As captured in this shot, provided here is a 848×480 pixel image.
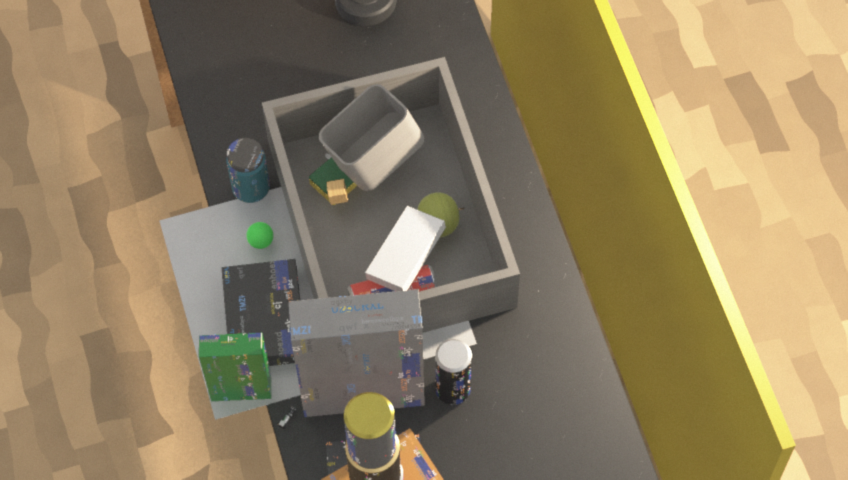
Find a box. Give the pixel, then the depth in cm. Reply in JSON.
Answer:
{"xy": [235, 366], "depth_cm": 279.4}

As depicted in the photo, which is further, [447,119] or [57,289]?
[57,289]

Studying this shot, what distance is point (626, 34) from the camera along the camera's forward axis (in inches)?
159.66

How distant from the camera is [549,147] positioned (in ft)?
12.401

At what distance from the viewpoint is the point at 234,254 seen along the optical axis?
302.3 cm

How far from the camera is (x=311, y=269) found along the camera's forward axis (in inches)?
113.23

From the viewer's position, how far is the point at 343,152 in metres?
3.062

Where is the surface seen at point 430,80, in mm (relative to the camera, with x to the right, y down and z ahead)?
(10, -256, 3069)

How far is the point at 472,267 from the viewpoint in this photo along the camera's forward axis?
300.5 centimetres

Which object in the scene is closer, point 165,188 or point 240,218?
point 240,218

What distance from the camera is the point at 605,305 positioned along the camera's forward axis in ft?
12.042

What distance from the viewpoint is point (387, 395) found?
2.853m

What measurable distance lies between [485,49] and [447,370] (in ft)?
2.146

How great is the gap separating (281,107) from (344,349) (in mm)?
499

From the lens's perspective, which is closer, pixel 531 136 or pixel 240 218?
pixel 240 218

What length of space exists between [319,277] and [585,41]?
697mm

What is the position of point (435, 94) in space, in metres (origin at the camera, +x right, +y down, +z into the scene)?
(0.019, -0.236, 3.111)

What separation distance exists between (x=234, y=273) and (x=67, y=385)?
0.866m
